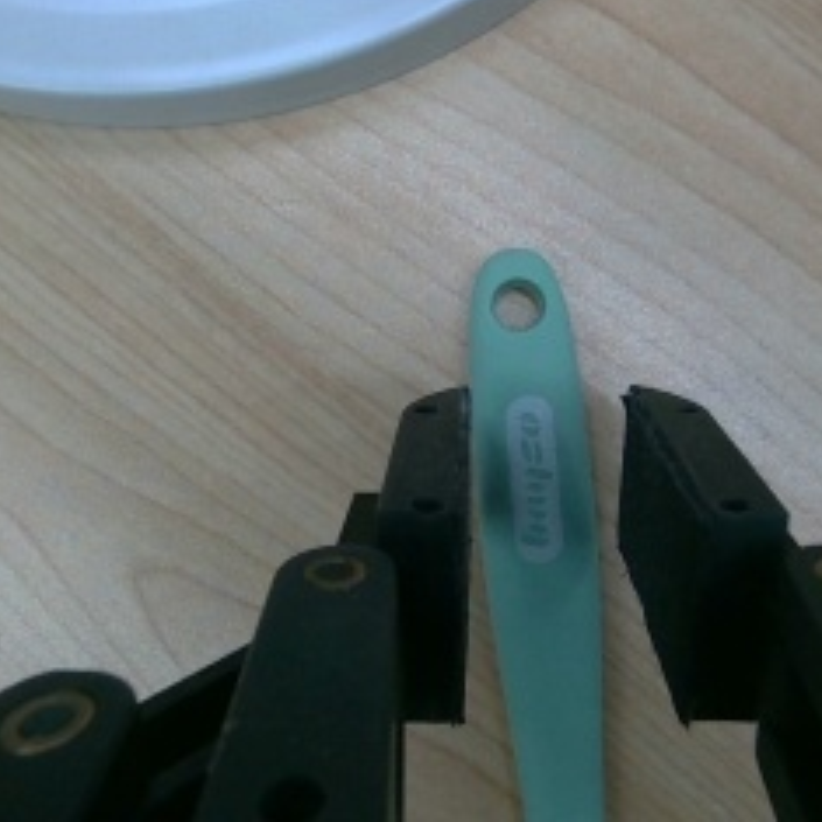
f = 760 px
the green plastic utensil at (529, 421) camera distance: 11.8 centimeters
